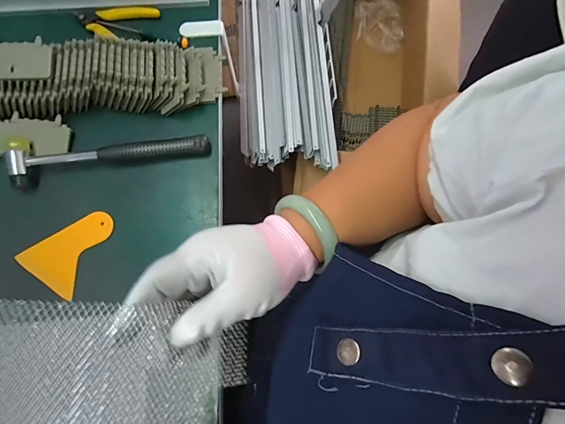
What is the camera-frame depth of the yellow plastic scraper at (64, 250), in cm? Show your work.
Opposite edges: (104, 211), (45, 285)
Real size across the view: about 11.1 cm
Size in the image = sqrt((104 - 45)^2 + (285 - 211)^2) = 95 px
Focal length: about 330 px
Depth = focal length * real size / size in the image = 330 * 11.1 / 95 = 38.6 cm
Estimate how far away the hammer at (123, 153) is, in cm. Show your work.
Opposite edges: (6, 170), (210, 154)
Real size across the view: about 25.6 cm
Size in the image = sqrt((210 - 6)^2 + (170 - 154)^2) = 205 px
Depth = focal length * real size / size in the image = 330 * 25.6 / 205 = 41.2 cm
